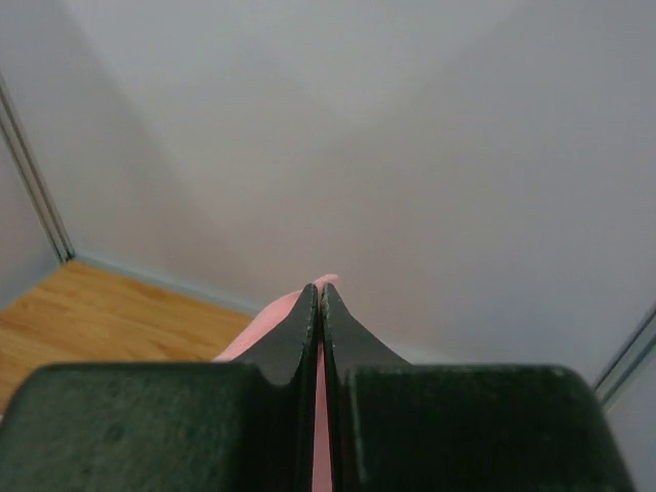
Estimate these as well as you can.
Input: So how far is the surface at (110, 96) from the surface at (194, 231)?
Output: 281 millimetres
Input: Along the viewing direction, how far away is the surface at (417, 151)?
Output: 561 millimetres
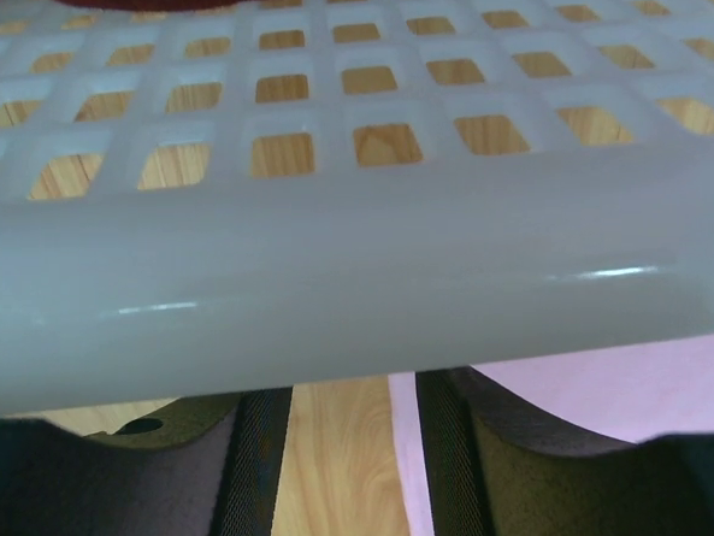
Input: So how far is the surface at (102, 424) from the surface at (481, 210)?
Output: 186 millimetres
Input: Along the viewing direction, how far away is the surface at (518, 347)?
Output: 68 millimetres
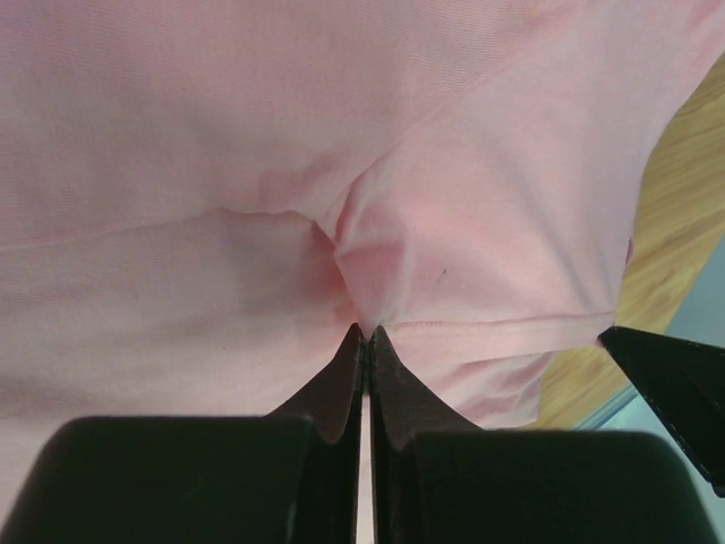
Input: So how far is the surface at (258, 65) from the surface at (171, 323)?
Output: 72 millimetres
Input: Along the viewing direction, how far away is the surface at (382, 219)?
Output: 138 millimetres
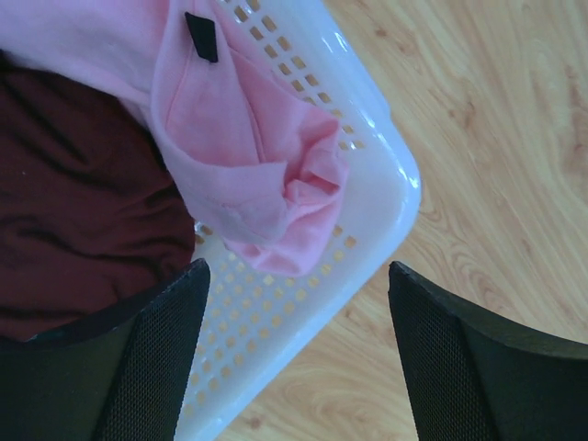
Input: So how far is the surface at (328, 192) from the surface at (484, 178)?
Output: 237 millimetres
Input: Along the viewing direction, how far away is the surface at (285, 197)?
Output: 176 millimetres
